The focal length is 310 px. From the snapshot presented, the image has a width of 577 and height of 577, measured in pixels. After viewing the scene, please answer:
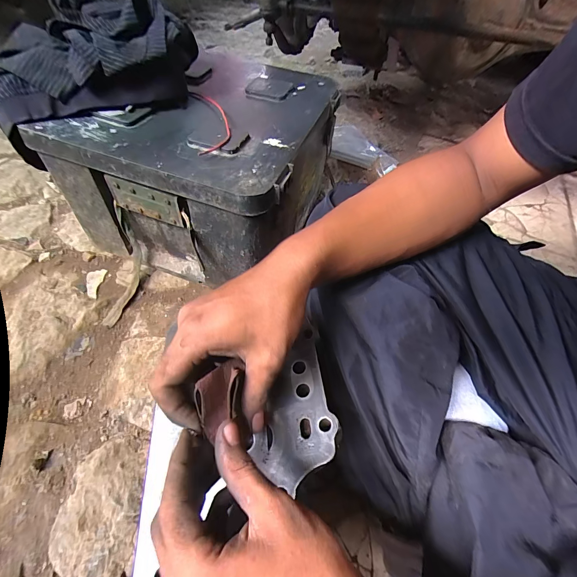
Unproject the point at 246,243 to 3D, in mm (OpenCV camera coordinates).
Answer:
(-57, -61, 420)

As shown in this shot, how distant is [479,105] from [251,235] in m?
1.20

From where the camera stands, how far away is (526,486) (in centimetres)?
25.5

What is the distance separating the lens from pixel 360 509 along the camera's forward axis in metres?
0.36

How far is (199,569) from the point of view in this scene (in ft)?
0.50

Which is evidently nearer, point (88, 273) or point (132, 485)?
point (132, 485)

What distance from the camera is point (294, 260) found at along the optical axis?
23.8 centimetres

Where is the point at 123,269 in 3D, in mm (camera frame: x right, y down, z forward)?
(-295, -33, 549)

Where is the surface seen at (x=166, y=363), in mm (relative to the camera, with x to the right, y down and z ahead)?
(-85, 52, 214)

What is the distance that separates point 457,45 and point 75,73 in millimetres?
758

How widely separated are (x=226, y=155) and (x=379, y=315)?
276mm

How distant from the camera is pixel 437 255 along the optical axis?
33.4 centimetres

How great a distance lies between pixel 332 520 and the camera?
1.158ft

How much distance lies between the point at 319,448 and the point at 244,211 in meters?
0.26

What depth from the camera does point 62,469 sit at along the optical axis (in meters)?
0.35

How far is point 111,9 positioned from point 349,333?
1.793ft

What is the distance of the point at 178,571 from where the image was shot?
0.15 metres

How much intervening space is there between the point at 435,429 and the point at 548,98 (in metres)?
0.29

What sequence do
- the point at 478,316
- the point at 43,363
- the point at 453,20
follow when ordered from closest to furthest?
the point at 478,316 < the point at 43,363 < the point at 453,20

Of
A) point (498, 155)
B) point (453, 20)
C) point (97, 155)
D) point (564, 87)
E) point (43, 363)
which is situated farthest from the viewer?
point (453, 20)

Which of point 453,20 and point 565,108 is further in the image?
point 453,20

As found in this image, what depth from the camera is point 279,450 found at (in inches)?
10.15
